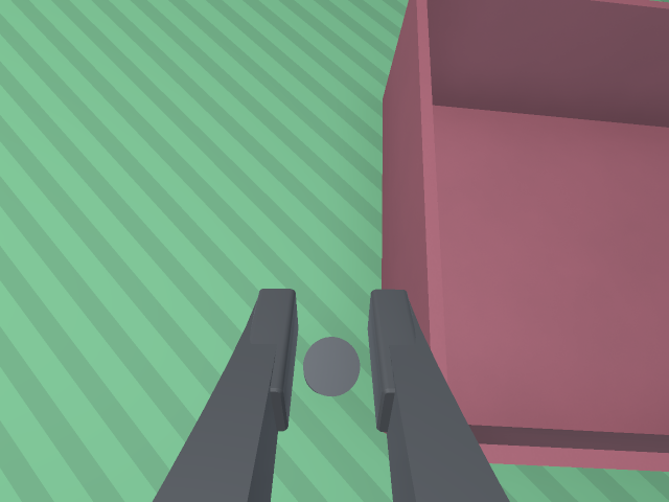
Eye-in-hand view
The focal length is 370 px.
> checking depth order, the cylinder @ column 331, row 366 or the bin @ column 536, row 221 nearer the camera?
The cylinder is nearer.
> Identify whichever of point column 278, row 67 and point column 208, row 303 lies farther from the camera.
That's point column 278, row 67.
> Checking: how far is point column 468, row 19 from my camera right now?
About 0.197 m.
